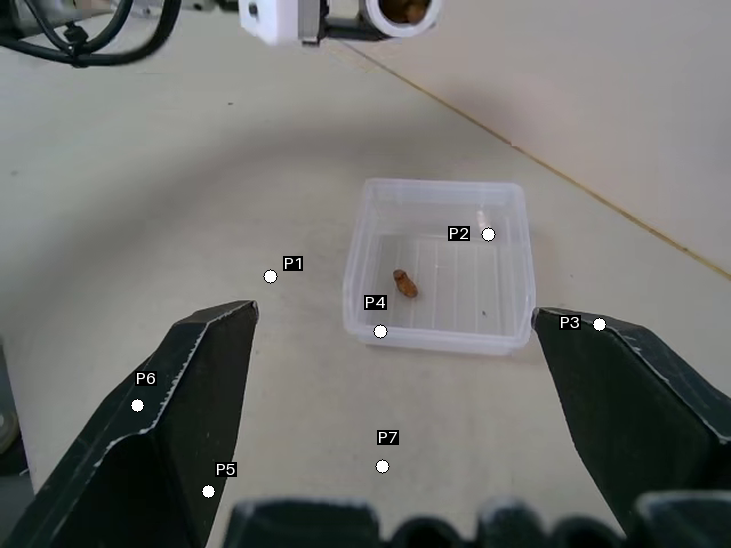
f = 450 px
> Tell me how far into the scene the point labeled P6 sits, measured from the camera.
6.1cm, roughly.
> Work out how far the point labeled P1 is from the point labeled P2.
Roughly 15.1cm in a straight line.
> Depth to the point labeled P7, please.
About 22.8cm.
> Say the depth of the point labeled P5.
I'd estimate 7.1cm.
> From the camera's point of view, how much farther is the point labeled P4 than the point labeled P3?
18.2cm.
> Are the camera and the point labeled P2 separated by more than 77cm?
No
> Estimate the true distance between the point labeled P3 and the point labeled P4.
About 18.6cm.
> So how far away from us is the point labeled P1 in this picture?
The camera is 30.3cm from the point labeled P1.
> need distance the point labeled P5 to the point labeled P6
Just about 2.0cm.
